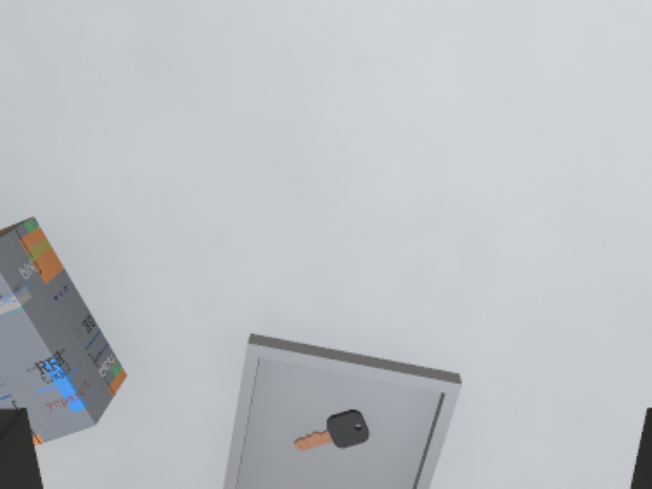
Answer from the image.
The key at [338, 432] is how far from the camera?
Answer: About 0.352 meters
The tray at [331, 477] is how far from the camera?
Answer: About 0.366 meters
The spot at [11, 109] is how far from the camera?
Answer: About 0.309 meters
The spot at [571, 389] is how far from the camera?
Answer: About 0.343 meters
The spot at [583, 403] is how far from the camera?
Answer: About 0.346 meters
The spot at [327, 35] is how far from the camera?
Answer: About 0.291 meters
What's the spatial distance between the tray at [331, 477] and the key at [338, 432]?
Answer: About 0.033 meters
